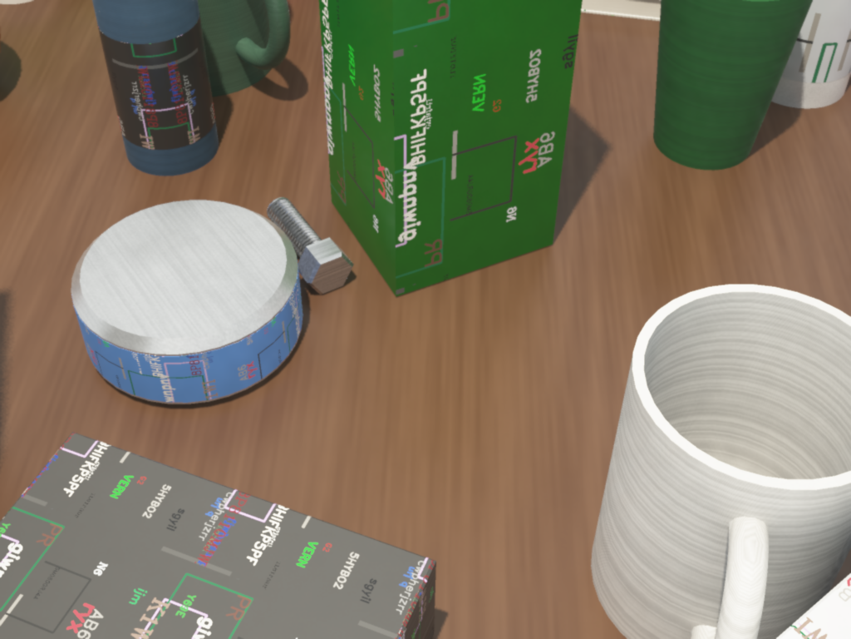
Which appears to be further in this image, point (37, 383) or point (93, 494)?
point (37, 383)

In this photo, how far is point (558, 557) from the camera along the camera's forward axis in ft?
1.227

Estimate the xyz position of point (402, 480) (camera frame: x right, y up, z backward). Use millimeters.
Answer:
(-8, -57, -396)

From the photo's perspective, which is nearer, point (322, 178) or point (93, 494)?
point (93, 494)

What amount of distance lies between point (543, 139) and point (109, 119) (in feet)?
0.754

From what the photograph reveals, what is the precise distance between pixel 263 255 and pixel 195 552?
13.8 cm

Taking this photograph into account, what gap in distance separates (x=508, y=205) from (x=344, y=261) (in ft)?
0.231

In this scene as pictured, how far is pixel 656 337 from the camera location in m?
0.320

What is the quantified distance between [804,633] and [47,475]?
22.1cm

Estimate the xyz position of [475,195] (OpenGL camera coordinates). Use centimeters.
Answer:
(2.0, 4.9, -44.2)

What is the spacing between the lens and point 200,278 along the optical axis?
1.368ft

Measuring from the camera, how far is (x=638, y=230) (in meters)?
0.492

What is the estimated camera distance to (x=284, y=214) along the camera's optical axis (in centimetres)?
47.6

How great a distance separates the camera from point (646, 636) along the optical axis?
0.344 meters

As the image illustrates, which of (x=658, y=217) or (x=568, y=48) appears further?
(x=658, y=217)

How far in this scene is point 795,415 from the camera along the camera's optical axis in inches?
13.78

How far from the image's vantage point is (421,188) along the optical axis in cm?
42.6
